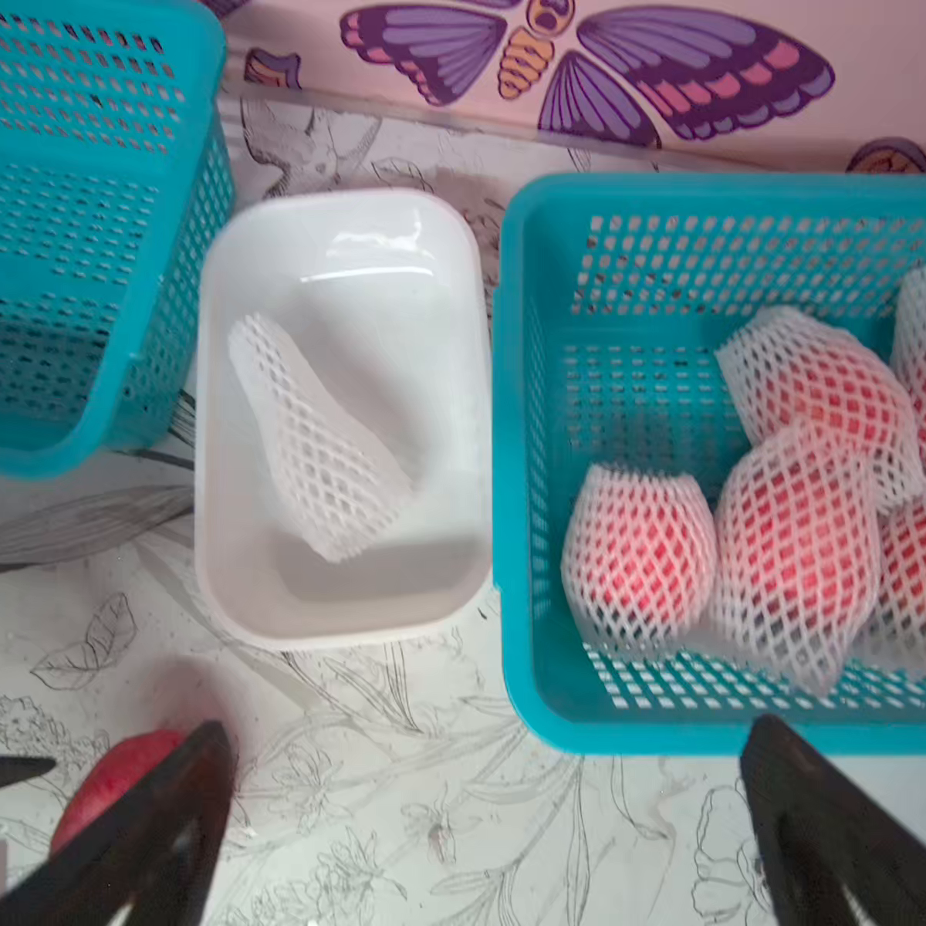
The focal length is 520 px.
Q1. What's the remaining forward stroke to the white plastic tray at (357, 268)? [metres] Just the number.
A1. 0.315

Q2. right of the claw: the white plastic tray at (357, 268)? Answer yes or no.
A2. no

